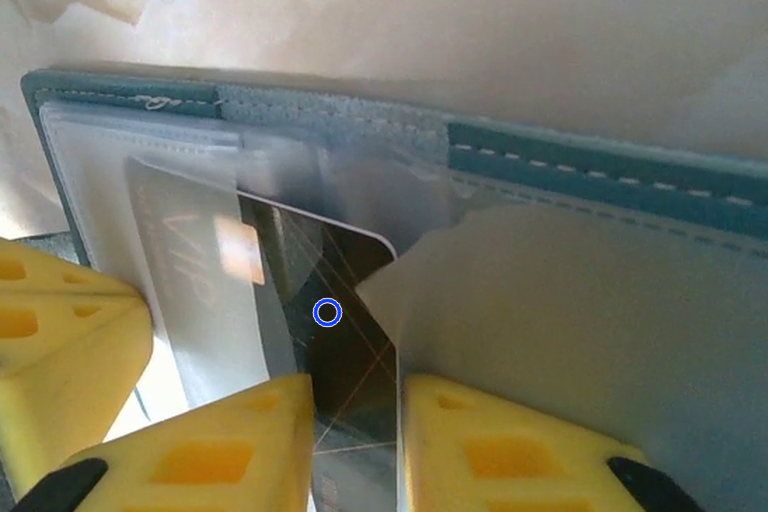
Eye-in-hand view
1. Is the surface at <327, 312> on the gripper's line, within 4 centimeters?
yes
